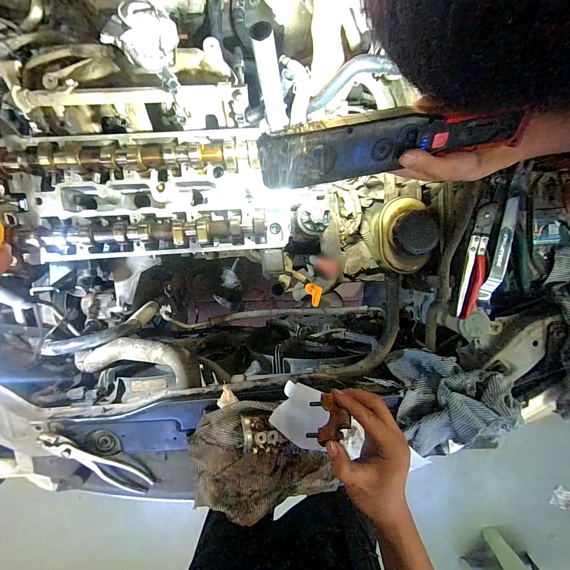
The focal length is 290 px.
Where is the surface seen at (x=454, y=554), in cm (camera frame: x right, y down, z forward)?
(80.3, 128.2, 136.3)

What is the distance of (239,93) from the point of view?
433 millimetres

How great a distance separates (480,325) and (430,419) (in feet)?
0.56

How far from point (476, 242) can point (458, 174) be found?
0.481ft

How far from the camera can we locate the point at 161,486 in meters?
0.51

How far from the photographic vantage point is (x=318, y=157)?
0.30 meters

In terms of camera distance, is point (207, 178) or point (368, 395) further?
point (207, 178)

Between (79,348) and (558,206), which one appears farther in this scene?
(79,348)

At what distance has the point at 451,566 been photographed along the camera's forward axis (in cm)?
138.1

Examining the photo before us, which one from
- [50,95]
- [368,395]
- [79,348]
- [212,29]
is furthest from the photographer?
[212,29]

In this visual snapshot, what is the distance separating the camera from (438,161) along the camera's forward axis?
31.9 cm

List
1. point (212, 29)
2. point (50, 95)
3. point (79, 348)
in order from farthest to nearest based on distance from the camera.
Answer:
point (212, 29) > point (79, 348) > point (50, 95)

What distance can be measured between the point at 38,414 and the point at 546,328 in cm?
83.5

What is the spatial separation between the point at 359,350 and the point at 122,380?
496mm

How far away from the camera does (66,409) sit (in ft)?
1.60

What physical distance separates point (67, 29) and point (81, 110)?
0.41 meters

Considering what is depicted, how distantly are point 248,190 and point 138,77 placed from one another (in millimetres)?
255

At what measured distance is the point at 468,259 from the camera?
1.414 ft

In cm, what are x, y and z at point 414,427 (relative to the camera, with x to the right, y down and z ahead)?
(21.4, 23.6, 47.4)

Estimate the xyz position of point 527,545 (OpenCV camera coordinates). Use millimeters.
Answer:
(1198, 1287, 1416)

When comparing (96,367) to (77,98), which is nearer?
(77,98)

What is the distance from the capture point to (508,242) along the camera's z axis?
43.1 cm

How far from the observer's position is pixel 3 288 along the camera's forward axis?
17.66 inches
